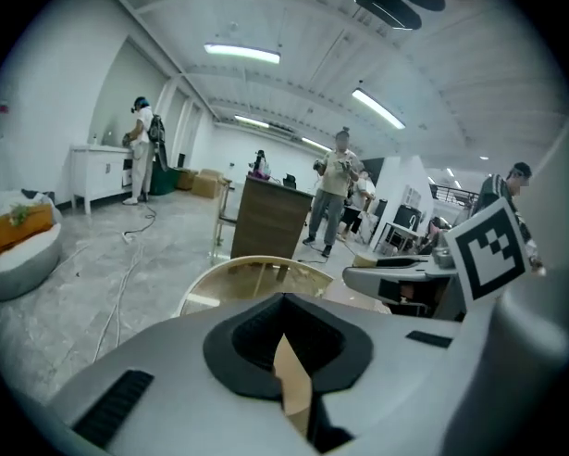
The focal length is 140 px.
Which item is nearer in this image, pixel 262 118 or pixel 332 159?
pixel 332 159

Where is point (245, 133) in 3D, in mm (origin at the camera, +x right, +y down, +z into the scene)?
(-1382, -3402, 4323)

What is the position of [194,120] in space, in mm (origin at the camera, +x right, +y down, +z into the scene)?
(-2796, -3339, 3244)

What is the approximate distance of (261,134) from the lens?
4355 millimetres

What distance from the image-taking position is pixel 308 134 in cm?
414.9

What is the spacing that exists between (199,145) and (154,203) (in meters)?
3.217

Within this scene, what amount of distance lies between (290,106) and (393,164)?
337.4 centimetres

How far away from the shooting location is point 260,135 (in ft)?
14.463

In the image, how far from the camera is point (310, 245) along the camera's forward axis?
219.8 cm

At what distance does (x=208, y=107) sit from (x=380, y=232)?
6398 millimetres

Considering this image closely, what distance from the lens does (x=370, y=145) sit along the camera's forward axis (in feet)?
12.211

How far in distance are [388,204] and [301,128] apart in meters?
3.439

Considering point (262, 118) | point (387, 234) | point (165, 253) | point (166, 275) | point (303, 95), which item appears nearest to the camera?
point (166, 275)

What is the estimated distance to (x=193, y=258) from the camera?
1.054m

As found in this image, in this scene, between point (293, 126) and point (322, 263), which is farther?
point (293, 126)

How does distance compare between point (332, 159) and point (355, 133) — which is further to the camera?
point (355, 133)

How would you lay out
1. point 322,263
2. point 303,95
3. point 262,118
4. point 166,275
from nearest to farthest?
point 166,275 → point 322,263 → point 303,95 → point 262,118

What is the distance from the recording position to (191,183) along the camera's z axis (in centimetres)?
310.2

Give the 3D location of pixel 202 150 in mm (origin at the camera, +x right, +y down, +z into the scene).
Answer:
(-2877, -2703, 4081)

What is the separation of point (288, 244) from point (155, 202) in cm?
234.5

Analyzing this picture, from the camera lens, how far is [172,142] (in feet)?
8.727

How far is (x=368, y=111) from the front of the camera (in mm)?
2219

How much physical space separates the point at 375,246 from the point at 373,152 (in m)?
3.044
